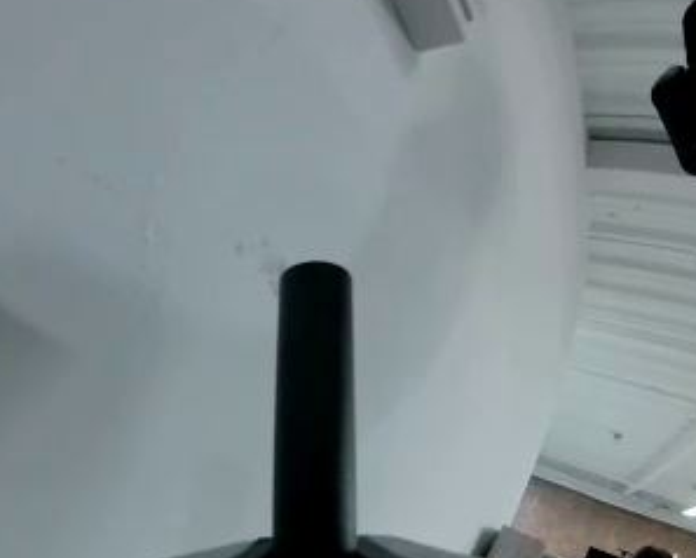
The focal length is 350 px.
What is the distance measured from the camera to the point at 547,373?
1.176 metres

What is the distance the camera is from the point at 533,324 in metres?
0.776

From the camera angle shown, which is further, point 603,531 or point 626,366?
point 603,531

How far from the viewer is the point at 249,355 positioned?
0.585ft

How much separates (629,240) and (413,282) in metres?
2.180

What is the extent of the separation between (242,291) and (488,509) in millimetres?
990

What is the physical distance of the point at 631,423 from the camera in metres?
3.189

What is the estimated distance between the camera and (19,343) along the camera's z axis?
0.096m

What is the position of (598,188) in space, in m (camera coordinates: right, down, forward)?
(1.180, -0.478, 1.559)

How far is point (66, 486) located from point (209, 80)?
19.0 centimetres

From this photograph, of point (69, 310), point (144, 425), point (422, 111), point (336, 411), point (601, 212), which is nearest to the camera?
point (336, 411)

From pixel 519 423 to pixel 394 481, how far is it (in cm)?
71.6

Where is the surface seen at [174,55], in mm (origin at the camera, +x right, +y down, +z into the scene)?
(-72, -102, 140)

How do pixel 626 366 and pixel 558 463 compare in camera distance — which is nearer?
pixel 626 366

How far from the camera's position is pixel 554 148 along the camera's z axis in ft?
2.606

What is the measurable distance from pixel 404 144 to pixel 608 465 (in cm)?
645.2

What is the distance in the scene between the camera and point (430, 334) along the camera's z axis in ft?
1.127

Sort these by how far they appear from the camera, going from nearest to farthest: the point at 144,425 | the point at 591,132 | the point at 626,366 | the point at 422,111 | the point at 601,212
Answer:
the point at 144,425
the point at 422,111
the point at 591,132
the point at 601,212
the point at 626,366

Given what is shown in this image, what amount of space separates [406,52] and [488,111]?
19.1cm

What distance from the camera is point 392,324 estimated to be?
0.943ft

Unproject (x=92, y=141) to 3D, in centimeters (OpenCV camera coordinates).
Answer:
(-9.4, -5.7, 11.7)

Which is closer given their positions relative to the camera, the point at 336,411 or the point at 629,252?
the point at 336,411

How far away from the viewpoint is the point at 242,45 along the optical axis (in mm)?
167
